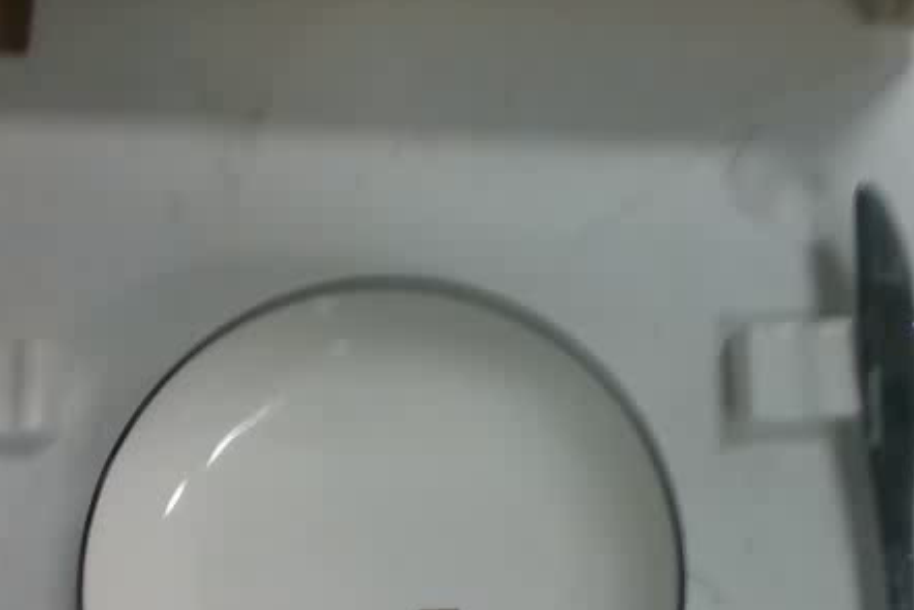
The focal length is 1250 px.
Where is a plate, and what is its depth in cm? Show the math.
Pixel: (371, 453)
Edge pixels: (89, 519), (678, 543)
Span in the image = sqrt((678 - 89)**2 + (543 - 519)**2) = 589 px
Physical span ~ 18.5 cm
Depth = focal length * physical span / span in the image = 1250 * 18.5 / 589 = 39.3 cm
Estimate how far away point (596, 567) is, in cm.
40.9
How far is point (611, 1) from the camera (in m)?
0.441
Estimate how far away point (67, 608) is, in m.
0.407
